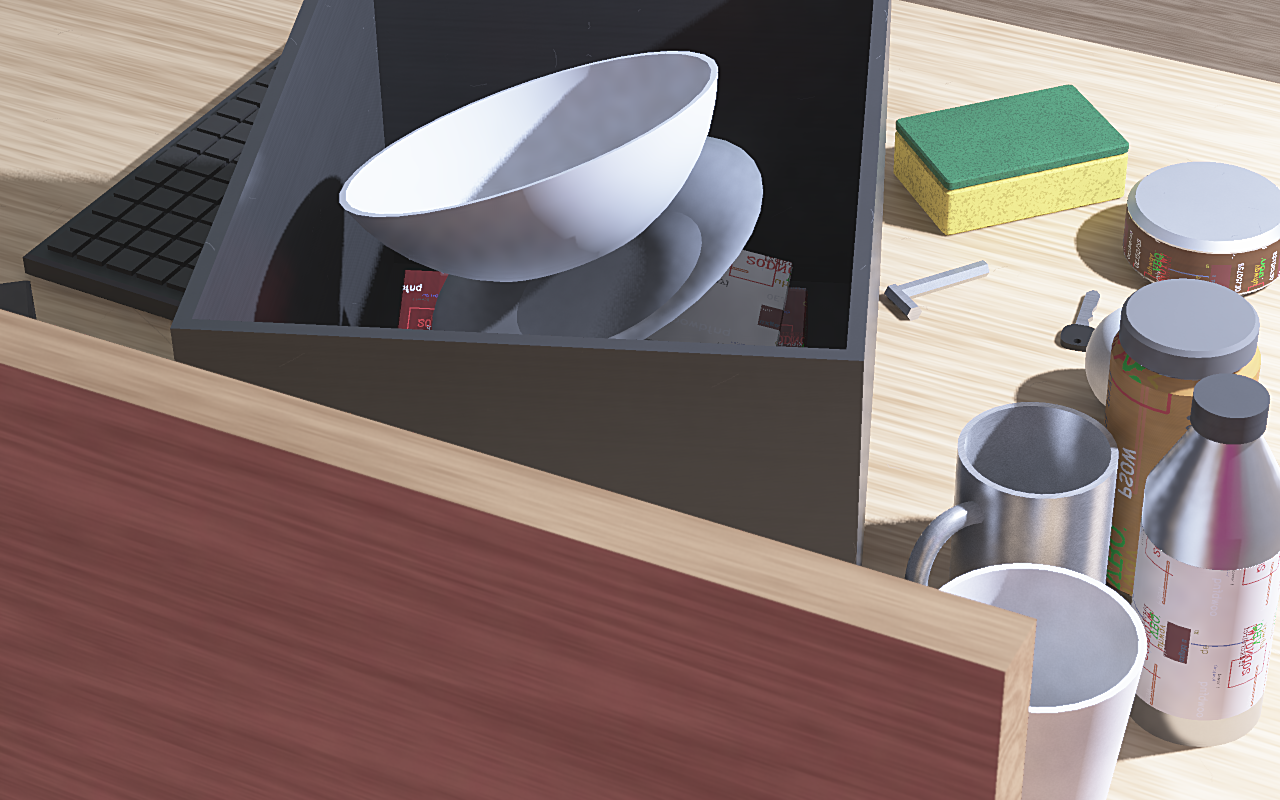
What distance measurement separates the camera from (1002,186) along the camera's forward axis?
1525 millimetres

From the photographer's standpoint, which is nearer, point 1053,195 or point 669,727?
point 669,727

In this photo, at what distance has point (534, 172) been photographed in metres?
1.307

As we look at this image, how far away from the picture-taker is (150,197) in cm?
154.3

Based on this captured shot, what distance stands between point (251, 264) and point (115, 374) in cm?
44.7

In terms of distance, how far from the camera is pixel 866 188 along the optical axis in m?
1.160

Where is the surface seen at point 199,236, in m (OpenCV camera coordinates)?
(-0.230, -0.085, 1.512)

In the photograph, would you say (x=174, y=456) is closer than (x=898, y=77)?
Yes

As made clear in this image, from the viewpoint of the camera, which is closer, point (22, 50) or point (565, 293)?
point (565, 293)

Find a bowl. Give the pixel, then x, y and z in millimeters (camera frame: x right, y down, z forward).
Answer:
[535, 150], at (-47, -113, 1310)

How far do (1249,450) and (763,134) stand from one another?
0.382m

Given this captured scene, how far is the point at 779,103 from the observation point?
56.45 inches

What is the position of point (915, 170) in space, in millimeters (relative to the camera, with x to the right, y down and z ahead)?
(147, -123, 1549)

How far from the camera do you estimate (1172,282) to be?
124.7 cm

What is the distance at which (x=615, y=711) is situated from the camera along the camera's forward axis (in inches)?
28.05

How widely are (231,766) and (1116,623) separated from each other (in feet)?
1.437

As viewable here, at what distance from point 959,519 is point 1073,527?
0.048 metres

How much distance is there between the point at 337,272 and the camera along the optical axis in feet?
4.481

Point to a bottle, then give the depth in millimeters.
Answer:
(1209, 570), 1159 millimeters
